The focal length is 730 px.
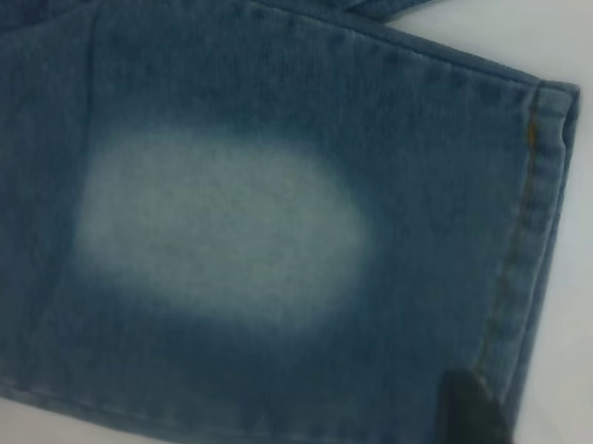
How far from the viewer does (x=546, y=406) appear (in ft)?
1.04

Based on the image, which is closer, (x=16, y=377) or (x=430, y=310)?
(x=430, y=310)

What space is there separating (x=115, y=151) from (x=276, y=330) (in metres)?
0.13

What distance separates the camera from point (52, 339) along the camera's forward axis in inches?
16.04

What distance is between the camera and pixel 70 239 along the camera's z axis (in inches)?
15.94

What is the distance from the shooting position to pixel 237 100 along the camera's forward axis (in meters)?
0.38

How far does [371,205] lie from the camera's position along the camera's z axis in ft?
1.16

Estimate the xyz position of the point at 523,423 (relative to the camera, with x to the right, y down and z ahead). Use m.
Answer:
(0.100, 0.088, 0.319)

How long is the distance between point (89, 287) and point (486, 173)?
0.22 metres

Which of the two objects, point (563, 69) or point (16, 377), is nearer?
point (563, 69)

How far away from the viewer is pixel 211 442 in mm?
369

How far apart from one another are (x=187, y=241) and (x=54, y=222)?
0.257ft

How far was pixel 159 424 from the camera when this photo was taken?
0.38m

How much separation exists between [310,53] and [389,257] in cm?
11.2

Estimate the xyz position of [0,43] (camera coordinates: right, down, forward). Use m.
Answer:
(-0.172, -0.104, 0.436)

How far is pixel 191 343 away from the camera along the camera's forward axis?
0.38 metres

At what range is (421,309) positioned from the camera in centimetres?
33.9

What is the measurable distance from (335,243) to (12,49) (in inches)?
8.87

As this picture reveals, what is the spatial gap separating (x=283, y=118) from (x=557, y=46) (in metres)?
0.14

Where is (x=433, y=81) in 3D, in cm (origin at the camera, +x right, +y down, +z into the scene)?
(6.6, -6.8, 35.1)
